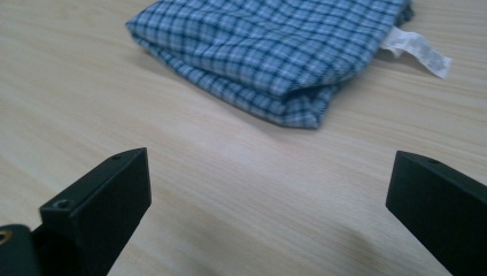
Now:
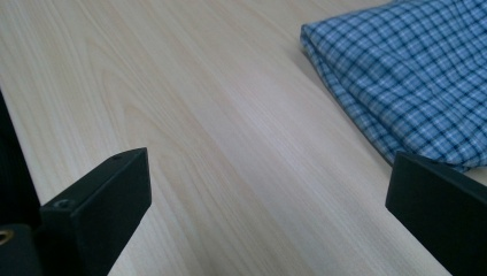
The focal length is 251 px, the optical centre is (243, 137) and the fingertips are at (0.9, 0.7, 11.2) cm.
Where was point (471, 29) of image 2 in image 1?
out of view
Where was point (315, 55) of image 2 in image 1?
[152, 48]
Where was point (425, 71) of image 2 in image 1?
[258, 15]
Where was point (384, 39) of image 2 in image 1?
[205, 2]
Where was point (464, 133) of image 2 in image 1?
[308, 52]
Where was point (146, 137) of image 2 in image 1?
out of view
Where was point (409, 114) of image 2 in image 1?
[247, 57]
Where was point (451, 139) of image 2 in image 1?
[297, 62]
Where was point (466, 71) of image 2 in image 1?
[298, 2]
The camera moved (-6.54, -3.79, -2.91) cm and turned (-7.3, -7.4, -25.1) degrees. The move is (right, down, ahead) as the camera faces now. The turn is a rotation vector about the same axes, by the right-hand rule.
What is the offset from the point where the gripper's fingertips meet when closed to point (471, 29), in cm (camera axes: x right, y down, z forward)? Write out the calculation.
Match in image 1: out of view, so can't triangulate
Depth: about 19.8 cm
Right of the camera: about 18.2 cm
Down from the camera: about -8.6 cm
Offset = (right, down, depth) - fingertips = (18.2, -8.6, 19.8) - (0.9, 0.7, 11.2) = (17.3, -9.3, 8.6) cm
Between the fingers? no
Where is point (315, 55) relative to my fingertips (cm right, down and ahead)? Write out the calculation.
Match in image 1: (152, 48)
Lens distortion: small
Corrected for the turn = (152, 48) rotated by (7.3, 7.4, 25.1) degrees = (236, -11)
Parallax in x = 236 - 315 = -79 px
Pixels from centre = 236 - 243 = -7 px
Depth = (focal length * move right - pixels from centre * move ahead) / parallax = (251 * (-6.54) - (-7) * (-2.91)) / (-79) = (-1641.54 - 20.37) / (-79) = -1661.91 / (-79) = 21.0 cm
Right of the camera = (x - centre x) * depth / focal length = (315 - 243) * 21.0 / 251 = 6.0 cm
Down from the camera = (y - centre y) * depth / focal length = (55 - 137) * 21.0 / 251 = -6.9 cm
Offset = (right, down, depth) - fingertips = (6.0, -6.9, 21.0) - (0.9, 0.7, 11.2) = (5.1, -7.6, 9.8) cm
Between the fingers? no
